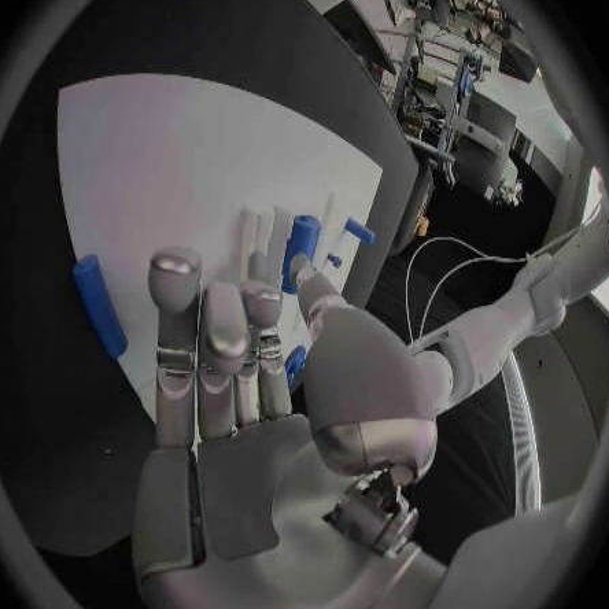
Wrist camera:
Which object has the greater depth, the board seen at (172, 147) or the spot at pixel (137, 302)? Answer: The spot at pixel (137, 302)
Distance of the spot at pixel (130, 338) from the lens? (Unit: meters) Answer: 0.092 m
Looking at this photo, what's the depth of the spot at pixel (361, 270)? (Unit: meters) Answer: 0.478 m
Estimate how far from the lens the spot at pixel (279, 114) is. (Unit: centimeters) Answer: 10.7 cm
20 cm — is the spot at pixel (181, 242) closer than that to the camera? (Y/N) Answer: Y
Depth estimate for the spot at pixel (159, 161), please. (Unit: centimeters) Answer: 6.7 cm
